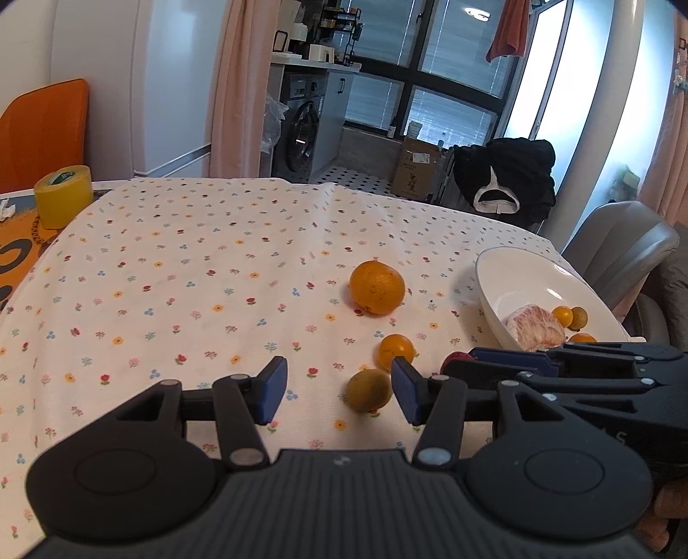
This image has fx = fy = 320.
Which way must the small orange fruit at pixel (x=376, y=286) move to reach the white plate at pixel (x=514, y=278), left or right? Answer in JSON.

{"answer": "right"}

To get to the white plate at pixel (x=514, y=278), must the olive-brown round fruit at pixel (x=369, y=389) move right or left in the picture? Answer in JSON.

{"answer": "right"}

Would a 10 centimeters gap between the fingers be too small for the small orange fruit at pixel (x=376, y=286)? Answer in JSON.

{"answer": false}

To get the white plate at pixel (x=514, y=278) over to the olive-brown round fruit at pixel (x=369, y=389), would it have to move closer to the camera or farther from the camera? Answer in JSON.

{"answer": "closer"}

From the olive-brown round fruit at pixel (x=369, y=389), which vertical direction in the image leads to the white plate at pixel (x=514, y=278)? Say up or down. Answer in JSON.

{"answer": "up"}

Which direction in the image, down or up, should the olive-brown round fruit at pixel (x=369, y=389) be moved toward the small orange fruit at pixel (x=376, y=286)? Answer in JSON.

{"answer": "up"}

